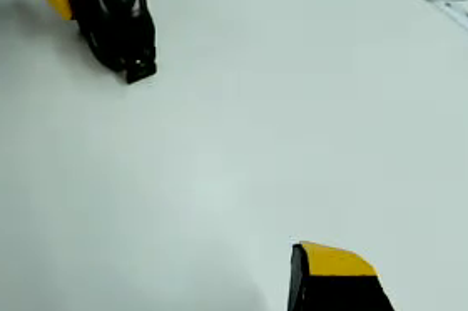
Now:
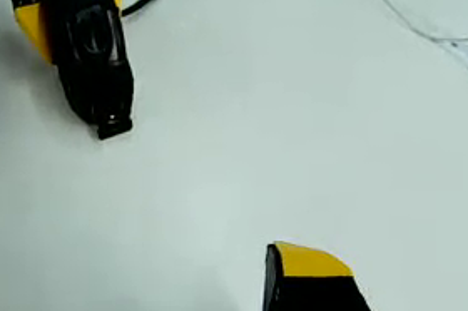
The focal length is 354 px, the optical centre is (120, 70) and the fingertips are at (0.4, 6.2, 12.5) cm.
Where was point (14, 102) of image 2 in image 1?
[31, 59]
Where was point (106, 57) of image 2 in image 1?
[129, 7]
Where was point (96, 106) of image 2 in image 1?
[122, 54]
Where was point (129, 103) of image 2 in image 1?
[153, 50]
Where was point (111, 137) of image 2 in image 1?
[137, 82]
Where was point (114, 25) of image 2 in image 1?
out of view
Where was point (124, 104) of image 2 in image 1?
[148, 50]
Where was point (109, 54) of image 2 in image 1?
[132, 4]
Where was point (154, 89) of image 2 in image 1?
[168, 43]
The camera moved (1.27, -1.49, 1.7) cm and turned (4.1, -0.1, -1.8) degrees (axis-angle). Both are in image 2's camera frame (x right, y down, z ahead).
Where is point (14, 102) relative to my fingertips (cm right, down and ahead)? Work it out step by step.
Same point in image 1: (31, 59)
Lens distortion: too large to triangulate
Depth ≈ 27.2 cm
Right of the camera ≈ -8.4 cm
Down from the camera ≈ 2.6 cm
From the fingertips = (right, down, depth) − fingertips = (-8.4, 2.6, 27.2) − (0.4, 6.2, 12.5) = (-8.8, -3.6, 14.7) cm
Between the fingers? no
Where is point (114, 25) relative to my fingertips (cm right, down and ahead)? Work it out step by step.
Same point in image 1: out of view, so can't triangulate
Depth ≈ 22.6 cm
Right of the camera = (x − centre x) × depth / focal length = (114 − 120) × 22.6 / 354 = -0.4 cm
Down from the camera = (y − centre y) × depth / focal length = (25 − 70) × 22.6 / 354 = -2.9 cm
From the fingertips = (right, down, depth) − fingertips = (-0.4, -2.9, 22.6) − (0.4, 6.2, 12.5) = (-0.8, -9.1, 10.1) cm
Between the fingers? no
